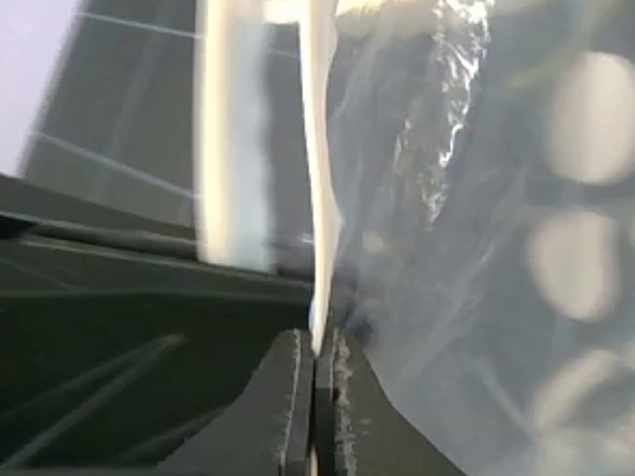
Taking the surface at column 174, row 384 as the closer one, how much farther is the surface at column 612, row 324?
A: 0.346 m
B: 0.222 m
B
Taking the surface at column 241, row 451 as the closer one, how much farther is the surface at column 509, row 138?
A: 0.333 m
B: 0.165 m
A
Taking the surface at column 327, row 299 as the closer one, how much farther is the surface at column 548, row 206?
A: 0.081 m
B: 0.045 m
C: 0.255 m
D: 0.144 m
C
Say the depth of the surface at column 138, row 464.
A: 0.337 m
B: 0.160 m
B
